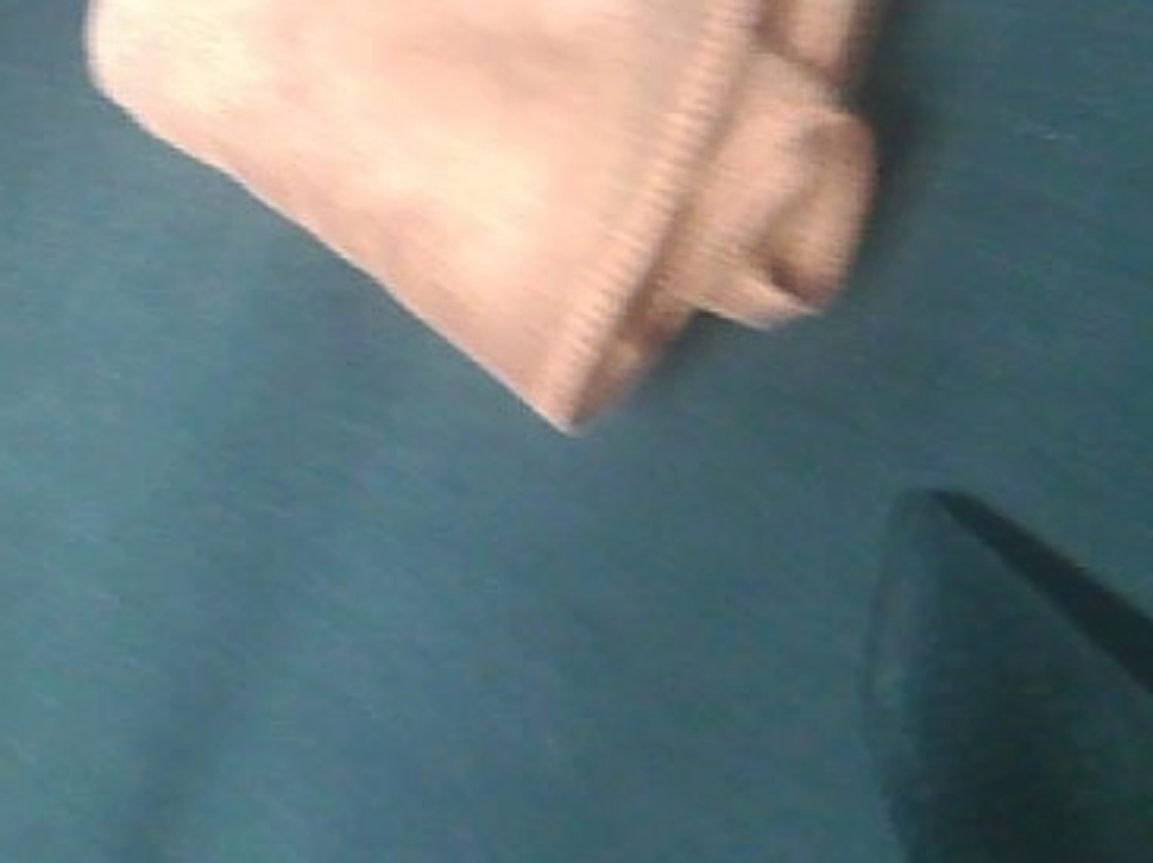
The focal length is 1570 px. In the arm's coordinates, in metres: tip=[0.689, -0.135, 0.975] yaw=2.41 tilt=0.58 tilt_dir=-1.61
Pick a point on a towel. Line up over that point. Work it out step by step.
Towel: pixel (540, 89)
Going straight down, the gripper lands at: (792, 432)
Offset right in the picture ~ -0.044 m
Offset up in the picture ~ 0.070 m
Picture right, in the arm's axes = (cos(yaw), sin(yaw)) = (cos(2.41), sin(2.41)) = (-0.744, 0.668)
Picture up, in the arm's axes = (-sin(yaw), cos(yaw)) = (-0.668, -0.744)
Move = offset right * picture right + offset up * picture up = -0.044 * (-0.744, 0.668) + 0.070 * (-0.668, -0.744) = (-0.014, -0.081) m
New position = tip + move = (0.689, -0.135) + (-0.014, -0.081) = (0.675, -0.216) m
Length of the move = sqrt((-0.014)**2 + (-0.081)**2) = 0.082 m
Lined up to begin with (within 0.02 m)? 0.082 >= 0.02, so no
